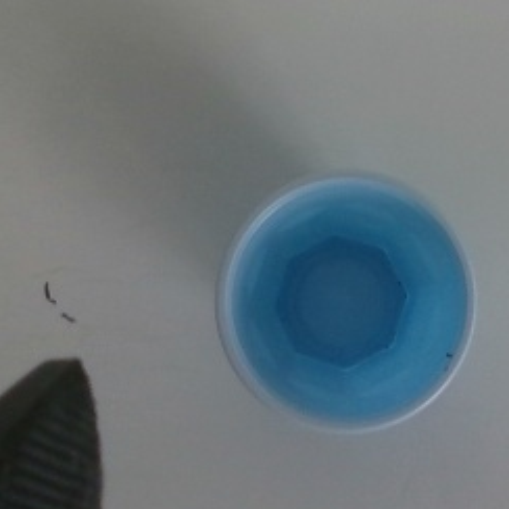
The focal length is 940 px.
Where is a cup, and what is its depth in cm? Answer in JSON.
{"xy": [345, 301], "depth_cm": 34.0}
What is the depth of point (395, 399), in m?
0.271
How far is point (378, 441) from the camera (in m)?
0.331
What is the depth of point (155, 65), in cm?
34.9
